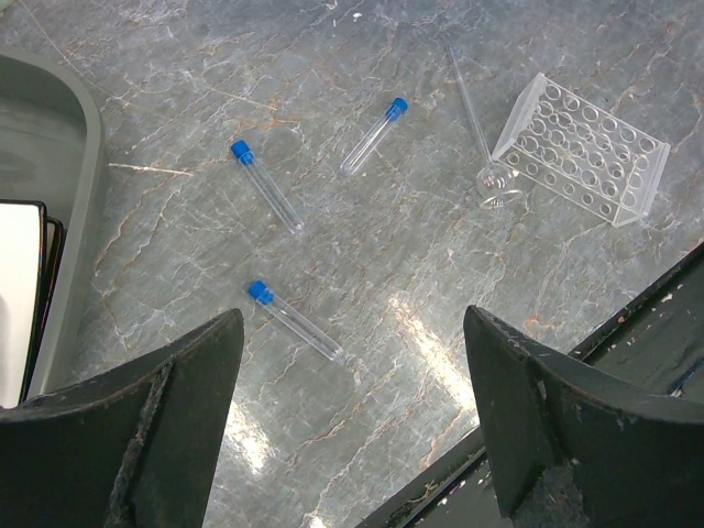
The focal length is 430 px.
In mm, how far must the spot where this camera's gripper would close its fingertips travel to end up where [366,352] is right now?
190

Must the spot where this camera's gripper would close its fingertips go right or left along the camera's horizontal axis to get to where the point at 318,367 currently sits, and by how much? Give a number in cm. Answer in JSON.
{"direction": "left", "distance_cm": 2.8}

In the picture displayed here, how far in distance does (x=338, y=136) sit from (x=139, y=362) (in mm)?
299

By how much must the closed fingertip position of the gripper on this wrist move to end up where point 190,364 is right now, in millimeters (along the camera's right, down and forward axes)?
(-38, 5, -47)

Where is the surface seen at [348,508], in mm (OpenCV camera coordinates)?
(-7, 175, 309)

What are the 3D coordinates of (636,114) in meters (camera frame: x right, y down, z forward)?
(0.271, -0.147, 0.415)

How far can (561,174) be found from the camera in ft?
1.167

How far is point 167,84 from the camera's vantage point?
35.2 cm

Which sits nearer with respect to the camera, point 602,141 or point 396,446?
point 396,446

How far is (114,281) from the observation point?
12.44 inches

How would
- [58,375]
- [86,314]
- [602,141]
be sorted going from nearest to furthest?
[58,375]
[86,314]
[602,141]

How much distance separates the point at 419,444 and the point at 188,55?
36.7 cm

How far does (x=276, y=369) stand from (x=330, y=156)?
0.579 ft

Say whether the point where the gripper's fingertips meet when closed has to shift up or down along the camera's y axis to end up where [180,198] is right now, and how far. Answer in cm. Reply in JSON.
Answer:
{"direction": "up", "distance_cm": 7.1}

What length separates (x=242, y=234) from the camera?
1.104ft

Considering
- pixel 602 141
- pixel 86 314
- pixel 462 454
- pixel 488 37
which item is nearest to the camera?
pixel 86 314

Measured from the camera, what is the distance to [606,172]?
36.1 centimetres

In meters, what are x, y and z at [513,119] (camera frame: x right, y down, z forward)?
(0.139, -0.131, 0.385)

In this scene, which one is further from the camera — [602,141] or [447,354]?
[602,141]

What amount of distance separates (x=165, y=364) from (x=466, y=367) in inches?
11.21

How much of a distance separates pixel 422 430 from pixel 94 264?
272mm

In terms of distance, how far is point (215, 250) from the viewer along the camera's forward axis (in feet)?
1.087

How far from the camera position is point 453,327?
1.137ft

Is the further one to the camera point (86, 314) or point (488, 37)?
point (488, 37)

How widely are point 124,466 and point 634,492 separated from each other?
8.1 cm

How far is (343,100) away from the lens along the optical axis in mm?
372

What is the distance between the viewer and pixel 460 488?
322 mm
